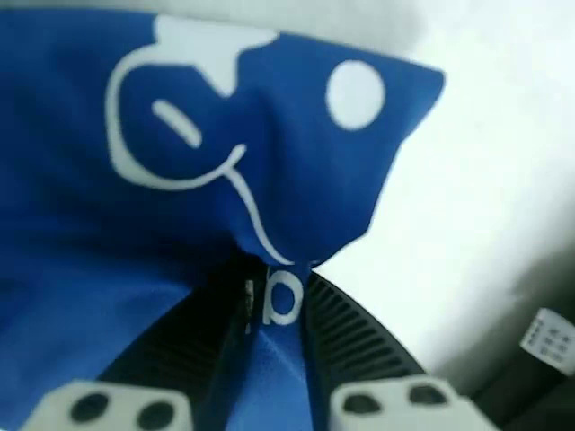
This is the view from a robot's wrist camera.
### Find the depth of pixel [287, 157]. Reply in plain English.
10.0 centimeters, roughly.

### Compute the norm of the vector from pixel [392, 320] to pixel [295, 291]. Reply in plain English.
About 3.7 centimeters, straight-line.

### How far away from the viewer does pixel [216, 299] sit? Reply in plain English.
It's 10.9 centimeters away.

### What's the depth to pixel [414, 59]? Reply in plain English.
Around 8.7 centimeters.

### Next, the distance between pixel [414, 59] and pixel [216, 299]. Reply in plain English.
Estimated: 7.6 centimeters.

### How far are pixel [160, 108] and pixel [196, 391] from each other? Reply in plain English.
About 6.3 centimeters, straight-line.

